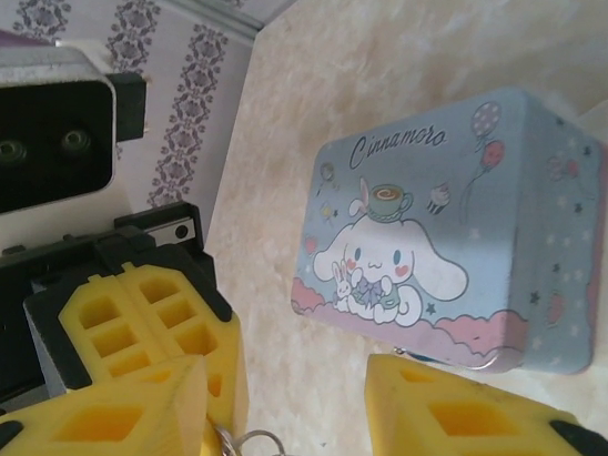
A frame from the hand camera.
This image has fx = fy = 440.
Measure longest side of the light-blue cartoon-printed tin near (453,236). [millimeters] 179 mm.
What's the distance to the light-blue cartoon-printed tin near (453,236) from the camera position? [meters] 0.207 m.
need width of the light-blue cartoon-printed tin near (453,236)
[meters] 0.127 m.
